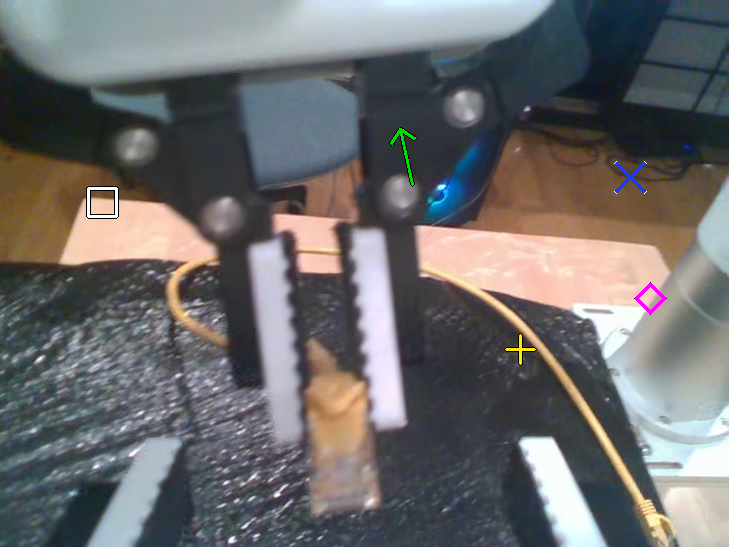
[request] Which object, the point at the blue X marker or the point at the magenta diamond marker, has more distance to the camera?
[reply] the point at the blue X marker
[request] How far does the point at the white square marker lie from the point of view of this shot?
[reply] 0.679 metres
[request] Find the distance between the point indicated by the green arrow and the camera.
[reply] 0.127 metres
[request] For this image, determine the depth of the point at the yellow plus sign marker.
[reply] 0.512 metres
